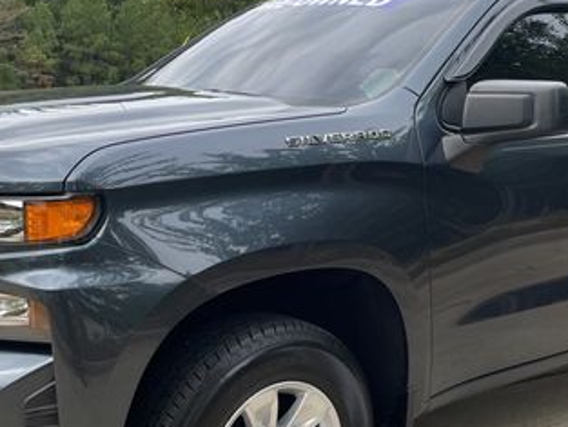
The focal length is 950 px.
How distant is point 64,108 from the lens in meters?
2.83

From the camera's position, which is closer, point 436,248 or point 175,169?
point 175,169

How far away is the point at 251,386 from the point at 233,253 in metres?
0.37

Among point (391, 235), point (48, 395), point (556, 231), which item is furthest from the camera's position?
point (556, 231)

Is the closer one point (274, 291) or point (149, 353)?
point (149, 353)

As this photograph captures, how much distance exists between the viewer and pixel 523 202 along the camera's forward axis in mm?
3255

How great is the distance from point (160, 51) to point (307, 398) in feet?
189

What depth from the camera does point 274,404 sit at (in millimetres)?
2666

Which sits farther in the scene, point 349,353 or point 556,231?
point 556,231

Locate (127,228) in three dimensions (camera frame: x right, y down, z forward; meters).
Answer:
(-0.38, 0.04, 2.33)

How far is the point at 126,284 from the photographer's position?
7.56 ft

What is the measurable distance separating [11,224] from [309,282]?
3.19ft

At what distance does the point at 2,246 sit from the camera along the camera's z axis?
228 centimetres

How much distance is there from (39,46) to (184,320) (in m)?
54.0

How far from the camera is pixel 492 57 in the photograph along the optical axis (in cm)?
331

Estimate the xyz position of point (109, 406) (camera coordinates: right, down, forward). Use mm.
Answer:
(-422, 467, 2318)

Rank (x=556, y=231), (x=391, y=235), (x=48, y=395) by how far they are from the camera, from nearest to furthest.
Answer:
1. (x=48, y=395)
2. (x=391, y=235)
3. (x=556, y=231)

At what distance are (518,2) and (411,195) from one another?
1002 mm

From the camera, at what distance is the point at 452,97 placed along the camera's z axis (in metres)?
3.09

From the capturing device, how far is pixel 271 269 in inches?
102

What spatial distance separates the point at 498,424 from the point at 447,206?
1.54 metres

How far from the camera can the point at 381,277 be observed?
9.37 feet

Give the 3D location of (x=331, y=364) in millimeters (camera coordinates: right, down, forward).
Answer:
(138, 439, 2759)
